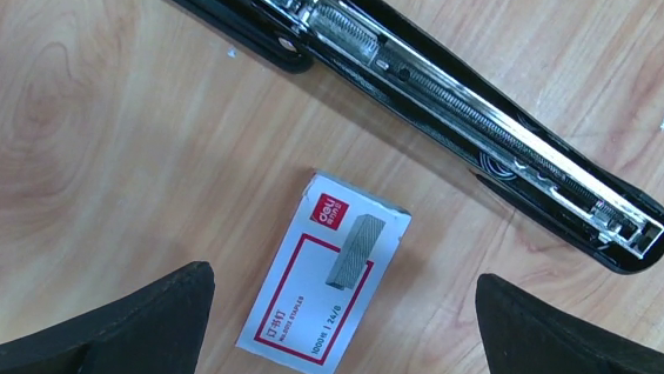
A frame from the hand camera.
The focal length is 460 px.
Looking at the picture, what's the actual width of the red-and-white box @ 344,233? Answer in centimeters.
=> 3.6 centimeters
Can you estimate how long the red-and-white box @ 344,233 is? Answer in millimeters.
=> 68 millimeters
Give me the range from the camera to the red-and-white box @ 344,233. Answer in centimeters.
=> 15.5 centimeters
